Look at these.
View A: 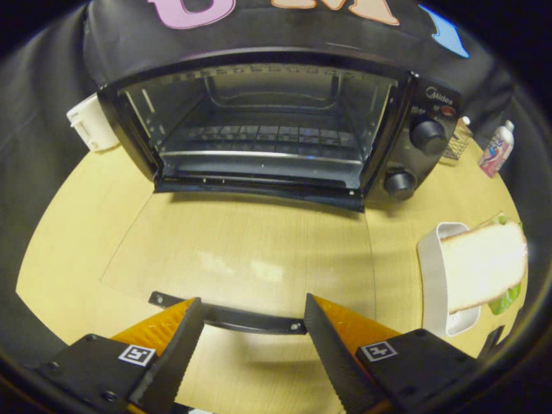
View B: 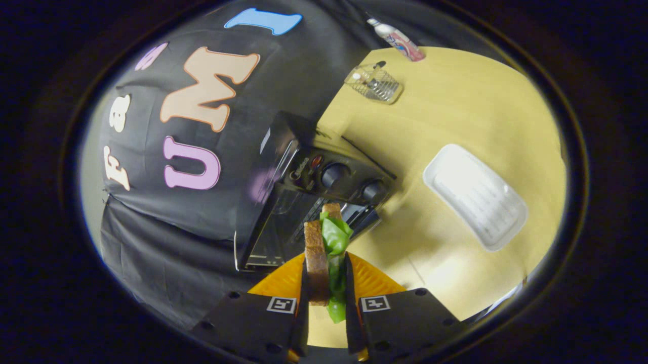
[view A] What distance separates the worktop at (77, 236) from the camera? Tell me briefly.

The camera is 25.9 cm from the worktop at (77, 236).

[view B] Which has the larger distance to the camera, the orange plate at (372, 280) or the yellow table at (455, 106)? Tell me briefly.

The yellow table is the more distant one.

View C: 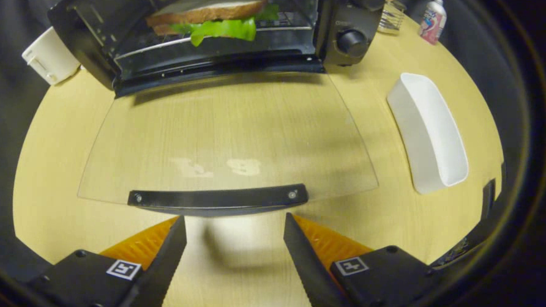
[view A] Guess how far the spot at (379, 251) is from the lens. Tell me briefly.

Looks like 23.2 cm.

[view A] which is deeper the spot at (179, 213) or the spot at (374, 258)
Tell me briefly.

That would be the spot at (179, 213).

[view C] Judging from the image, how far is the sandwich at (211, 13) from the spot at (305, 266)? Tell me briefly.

I get 22.6 cm.

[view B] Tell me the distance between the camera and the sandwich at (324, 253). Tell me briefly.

Maybe 11.3 cm.

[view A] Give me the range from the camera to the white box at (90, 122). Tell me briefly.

That's 29.1 cm.

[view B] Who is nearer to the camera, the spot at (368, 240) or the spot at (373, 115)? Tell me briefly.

That would be the spot at (368, 240).

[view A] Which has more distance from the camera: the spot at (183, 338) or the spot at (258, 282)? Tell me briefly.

I think the spot at (258, 282).

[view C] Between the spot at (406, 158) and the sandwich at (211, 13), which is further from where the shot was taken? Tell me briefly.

The farther one is the spot at (406, 158).

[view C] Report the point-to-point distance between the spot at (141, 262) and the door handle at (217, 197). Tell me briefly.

About 10.4 cm apart.

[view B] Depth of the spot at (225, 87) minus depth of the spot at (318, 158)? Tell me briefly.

Looks like 22.5 cm.

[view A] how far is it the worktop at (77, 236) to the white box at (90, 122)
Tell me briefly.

It's about 28.3 cm.

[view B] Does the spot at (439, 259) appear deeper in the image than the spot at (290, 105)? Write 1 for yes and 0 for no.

0

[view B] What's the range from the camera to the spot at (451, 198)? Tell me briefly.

Estimated at 18.7 cm.

